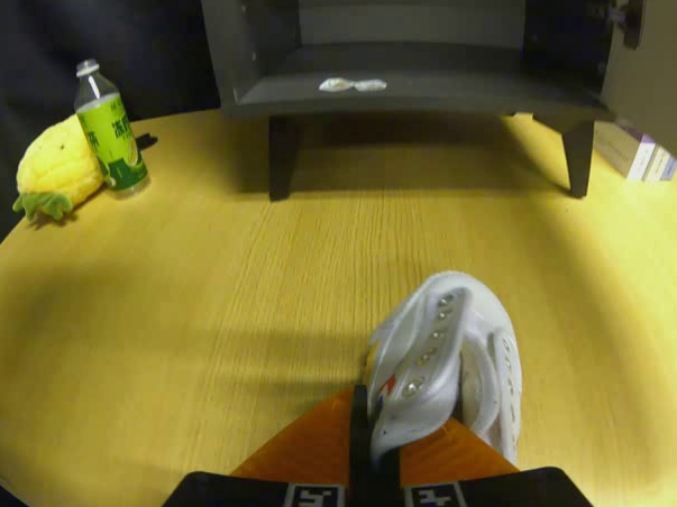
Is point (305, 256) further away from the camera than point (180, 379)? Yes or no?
Yes.

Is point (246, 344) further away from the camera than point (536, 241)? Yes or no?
No.

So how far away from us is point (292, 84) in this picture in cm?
29.7 centimetres.

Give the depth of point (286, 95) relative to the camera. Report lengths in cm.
27.2 centimetres.

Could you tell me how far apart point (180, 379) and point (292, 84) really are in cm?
29.2 centimetres.

